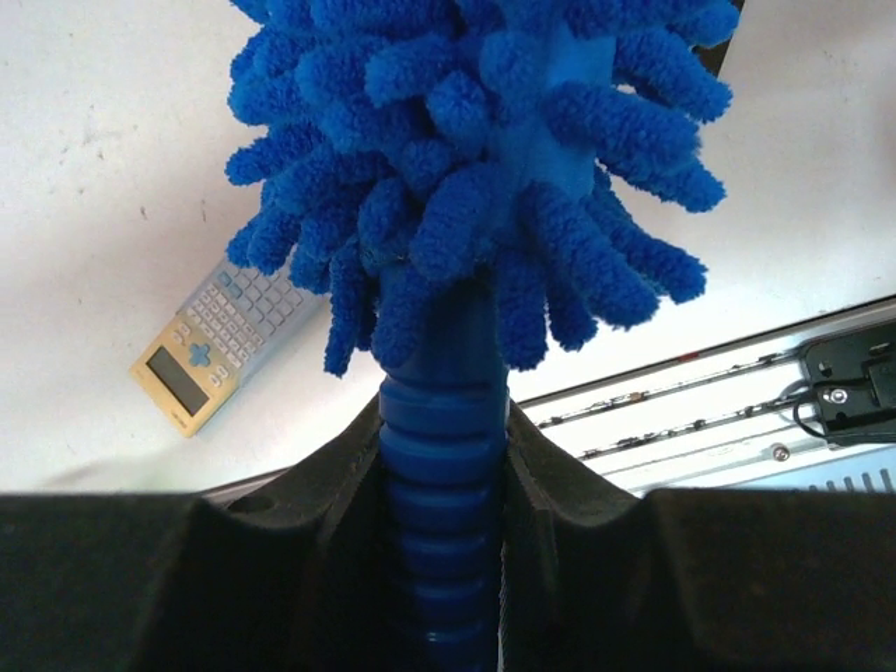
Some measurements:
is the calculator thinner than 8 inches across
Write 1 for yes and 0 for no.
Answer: 1
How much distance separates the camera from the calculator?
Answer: About 16.8 inches from the camera.
